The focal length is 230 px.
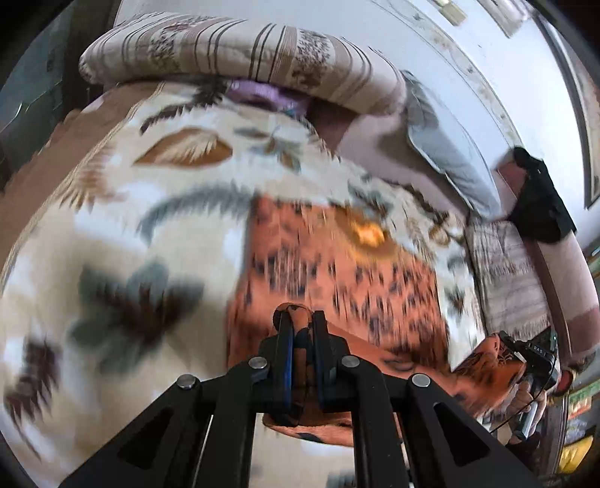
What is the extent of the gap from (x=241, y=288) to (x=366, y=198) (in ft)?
1.324

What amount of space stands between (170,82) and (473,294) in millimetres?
1093

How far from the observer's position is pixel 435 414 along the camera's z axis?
4.7 centimetres

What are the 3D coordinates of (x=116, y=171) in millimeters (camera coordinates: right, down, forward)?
(-270, -127, 242)

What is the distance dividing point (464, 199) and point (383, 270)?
0.564 m

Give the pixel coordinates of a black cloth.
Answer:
[539, 199]

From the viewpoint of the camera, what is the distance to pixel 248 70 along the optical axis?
32.2 cm

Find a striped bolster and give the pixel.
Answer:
[243, 56]

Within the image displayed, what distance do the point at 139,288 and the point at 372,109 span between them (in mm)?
539

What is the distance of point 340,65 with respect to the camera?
30.7 cm

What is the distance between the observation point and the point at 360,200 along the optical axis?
0.515 m

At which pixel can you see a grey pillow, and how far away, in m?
(450, 161), 0.526 m

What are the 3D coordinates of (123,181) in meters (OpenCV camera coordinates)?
(-0.251, -0.109, 0.243)

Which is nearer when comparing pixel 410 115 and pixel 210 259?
pixel 210 259

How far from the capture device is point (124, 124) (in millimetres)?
271

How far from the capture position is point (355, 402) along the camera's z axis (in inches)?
2.42

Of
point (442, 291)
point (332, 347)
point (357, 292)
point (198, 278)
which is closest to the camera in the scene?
point (332, 347)

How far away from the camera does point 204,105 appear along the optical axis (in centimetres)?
38.3

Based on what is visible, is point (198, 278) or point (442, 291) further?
point (442, 291)

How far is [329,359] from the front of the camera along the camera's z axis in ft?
0.263
